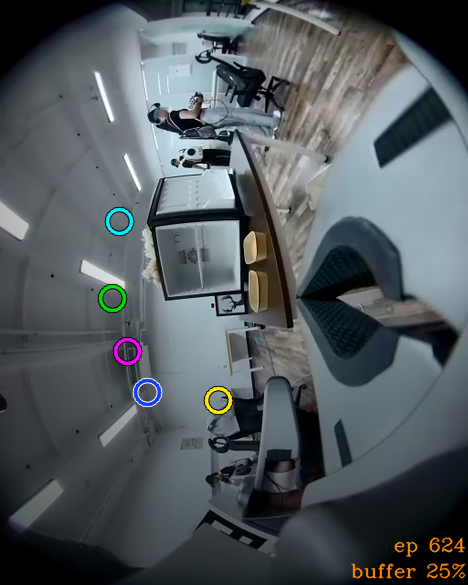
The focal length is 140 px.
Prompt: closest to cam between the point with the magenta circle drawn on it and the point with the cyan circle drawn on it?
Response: Should be the point with the magenta circle drawn on it.

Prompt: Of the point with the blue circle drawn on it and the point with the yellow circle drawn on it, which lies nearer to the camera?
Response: The point with the yellow circle drawn on it is in front.

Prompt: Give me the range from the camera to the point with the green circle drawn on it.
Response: Depth: 2.94m.

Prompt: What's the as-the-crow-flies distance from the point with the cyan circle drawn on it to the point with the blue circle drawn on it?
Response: approx 5.23m

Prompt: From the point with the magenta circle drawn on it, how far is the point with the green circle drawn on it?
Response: 1.38m or so.

